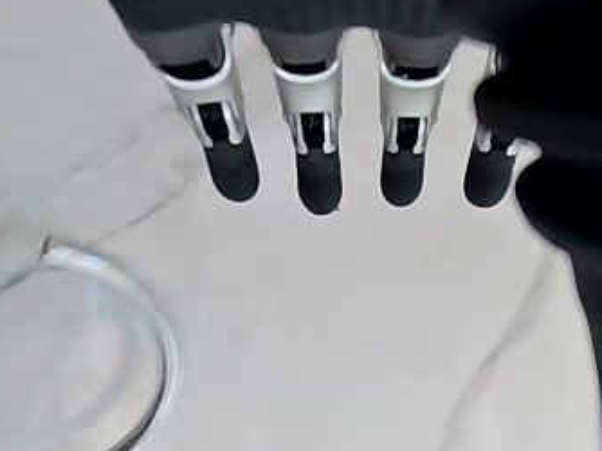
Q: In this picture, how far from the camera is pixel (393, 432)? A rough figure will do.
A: 69 cm
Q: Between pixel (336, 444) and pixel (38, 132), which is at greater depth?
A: pixel (336, 444)
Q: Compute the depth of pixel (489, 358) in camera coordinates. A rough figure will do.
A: 76 cm
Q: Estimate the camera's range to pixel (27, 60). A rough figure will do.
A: 55 cm
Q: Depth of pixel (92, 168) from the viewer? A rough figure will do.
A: 57 cm
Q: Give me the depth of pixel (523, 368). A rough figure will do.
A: 79 cm
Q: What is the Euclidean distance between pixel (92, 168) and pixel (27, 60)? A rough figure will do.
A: 10 cm
